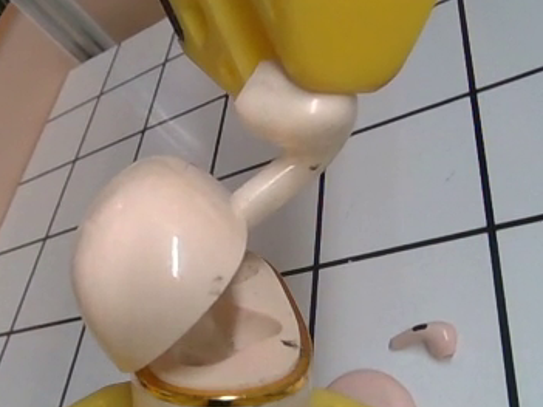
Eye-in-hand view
**I'm trying to figure out how much farther back the point at (396, 194) is than the point at (379, 25). Any idea? Give it in cm.**
28.5 cm

**depth from camera for the point at (260, 201)
Give it in cm.**
9.4 cm

**In this picture, how far from the camera is the point at (260, 335)? Give it in cm.**
7.4 cm

**How far are the point at (260, 201) and the point at (509, 406) from each other? Give it in cm.**
21.9 cm

**how far away is the point at (379, 25) from the point at (339, 101)
Give it in cm.**
1.2 cm

**What distance is the point at (339, 101) from the camera at? Give it in cm.**
8.9 cm

**Depth ordering question: the point at (509, 406) in front of the point at (509, 243) relative to the camera?**
yes

